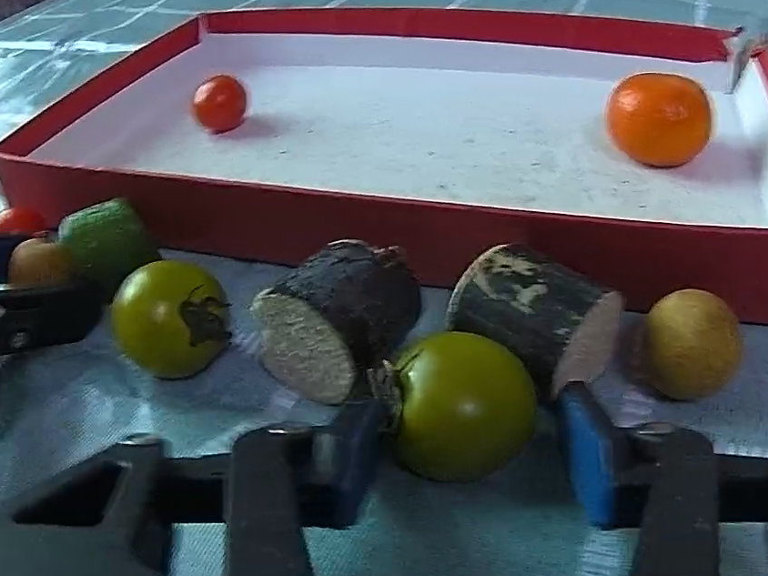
Sweeping the yellowish fruit at (694, 335) closer to the red tomato at (218, 105): fingers go on which side of the yellowish fruit at (694, 335), right or left, in the camera view?
right
If a cursor that belongs on the green tomato at (467, 397) sat on the yellowish fruit at (694, 335) instead, which way would it be off, right or left?
right
Turn the image a quarter turn counterclockwise. Which of the red tomato at (218, 105) or the yellowish fruit at (694, 335) would then be further left?
the red tomato
From the camera's viewpoint, would 'go right of the red tomato at (218, 105)' be a good hint for finding the green tomato at (467, 397)?
yes
